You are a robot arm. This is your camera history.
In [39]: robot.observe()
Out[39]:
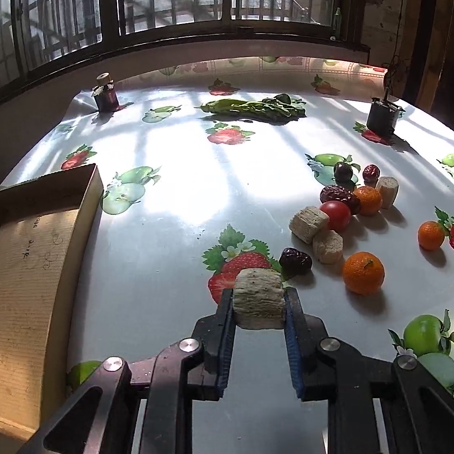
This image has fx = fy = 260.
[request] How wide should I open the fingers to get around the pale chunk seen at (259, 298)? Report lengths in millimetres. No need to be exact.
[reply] 21
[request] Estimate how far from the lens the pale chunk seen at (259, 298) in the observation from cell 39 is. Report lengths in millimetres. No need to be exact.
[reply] 102
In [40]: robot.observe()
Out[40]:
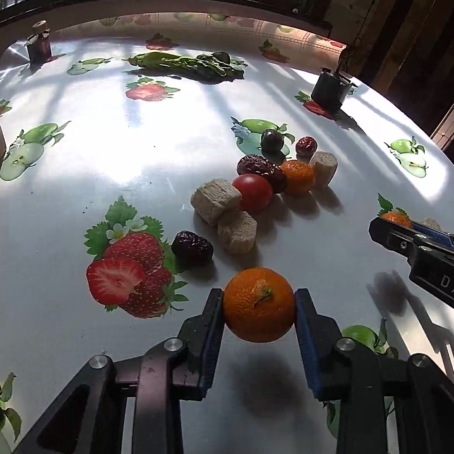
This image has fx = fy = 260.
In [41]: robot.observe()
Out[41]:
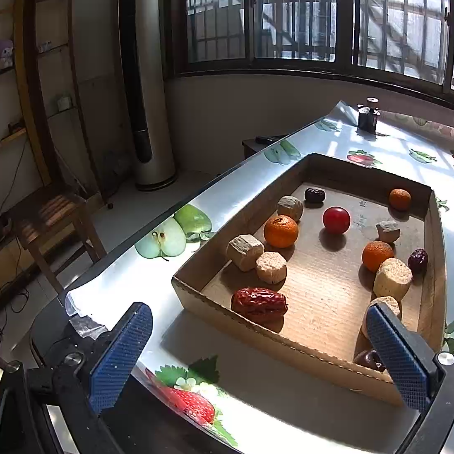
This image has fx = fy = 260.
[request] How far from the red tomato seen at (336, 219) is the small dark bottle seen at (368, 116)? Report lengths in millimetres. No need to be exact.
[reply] 518
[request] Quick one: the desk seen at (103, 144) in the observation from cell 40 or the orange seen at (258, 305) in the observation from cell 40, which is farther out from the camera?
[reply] desk
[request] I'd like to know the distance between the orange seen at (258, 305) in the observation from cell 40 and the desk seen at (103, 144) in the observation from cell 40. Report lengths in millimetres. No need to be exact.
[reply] 213
